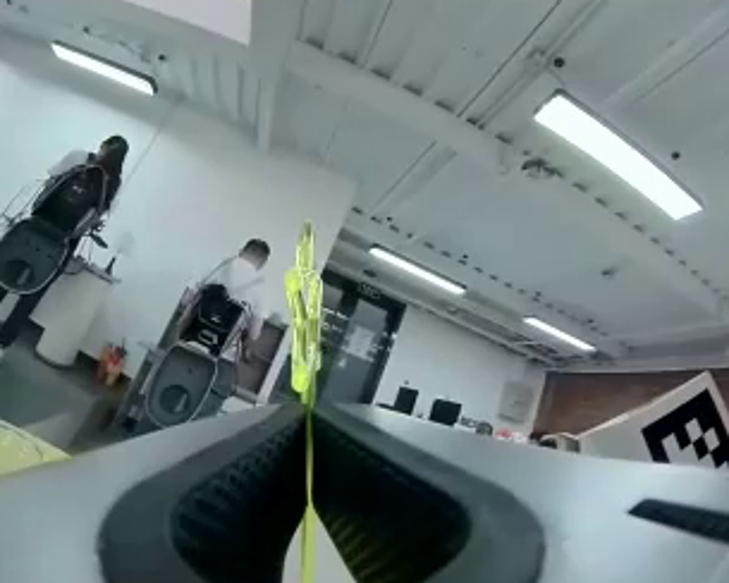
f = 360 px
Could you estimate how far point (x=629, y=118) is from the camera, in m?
Roughly 1.682 metres

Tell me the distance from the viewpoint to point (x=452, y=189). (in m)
Roughly 2.920 metres

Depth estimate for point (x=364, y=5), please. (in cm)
Roughly 153.8 centimetres

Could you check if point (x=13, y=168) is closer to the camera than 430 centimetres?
Yes

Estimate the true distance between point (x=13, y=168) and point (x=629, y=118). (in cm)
Roughly 464.3 centimetres

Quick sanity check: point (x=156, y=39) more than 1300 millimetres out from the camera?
Yes

